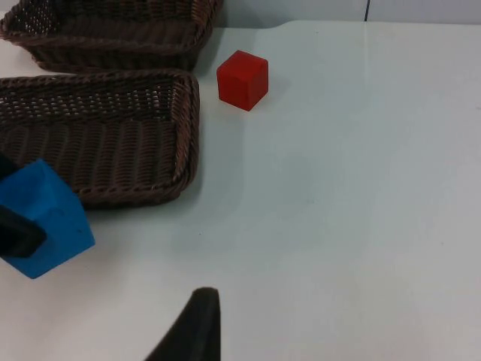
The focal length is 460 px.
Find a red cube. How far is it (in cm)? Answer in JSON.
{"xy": [242, 79], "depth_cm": 55.9}
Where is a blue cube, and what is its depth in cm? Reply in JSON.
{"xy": [45, 214], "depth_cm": 28.1}
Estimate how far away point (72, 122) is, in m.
0.573
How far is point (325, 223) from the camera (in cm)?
47.1
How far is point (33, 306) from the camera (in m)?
0.429
